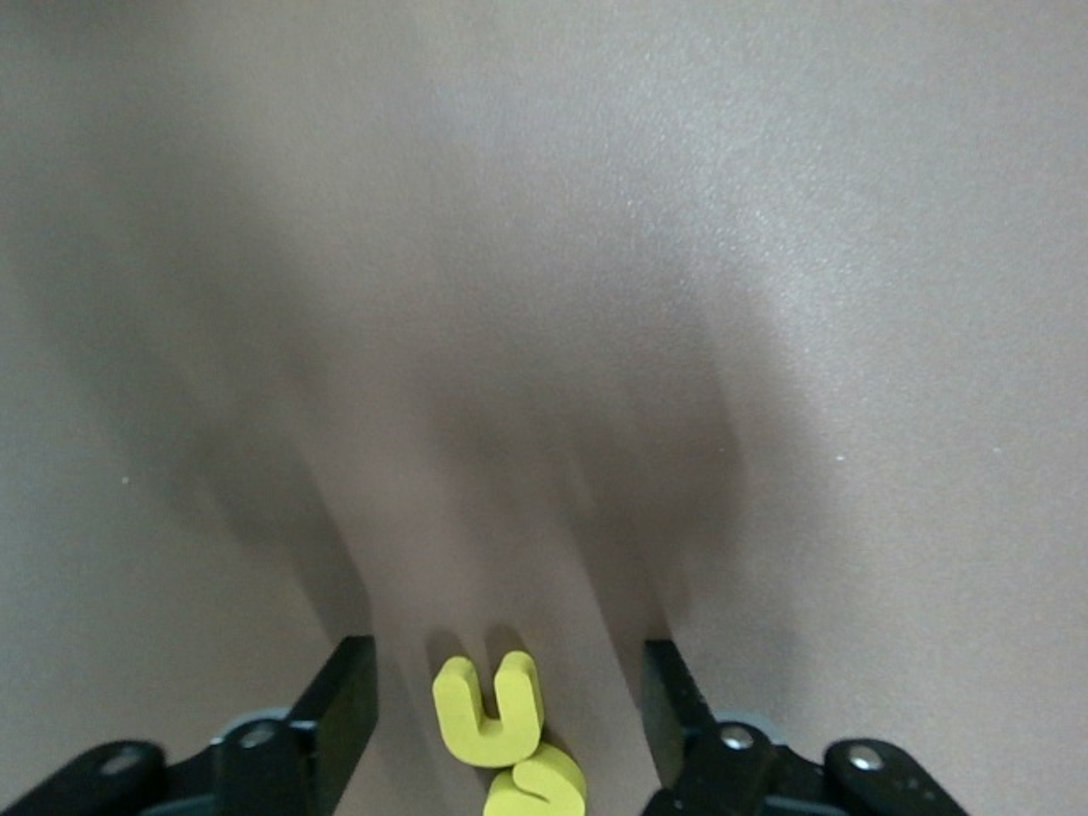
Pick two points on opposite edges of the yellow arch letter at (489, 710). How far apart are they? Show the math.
Actual size ≈ 2.4 cm
Opposite edges: (439, 717), (540, 703)
Apparent size = √((540 − 439)² + (717 − 703)²) = 102 px
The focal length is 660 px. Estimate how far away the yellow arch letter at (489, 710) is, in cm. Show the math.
Distance from the camera = focal length × actual size ÷ apparent size = 660 × 2.4 ÷ 102 = 15.5 cm
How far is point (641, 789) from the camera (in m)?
0.15
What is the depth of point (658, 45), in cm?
12.8
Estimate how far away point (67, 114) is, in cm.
14.6
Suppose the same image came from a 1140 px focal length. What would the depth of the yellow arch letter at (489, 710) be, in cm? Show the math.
Distance from the camera = focal length × actual size ÷ apparent size = 1140 × 2.4 ÷ 102 = 26.8 cm
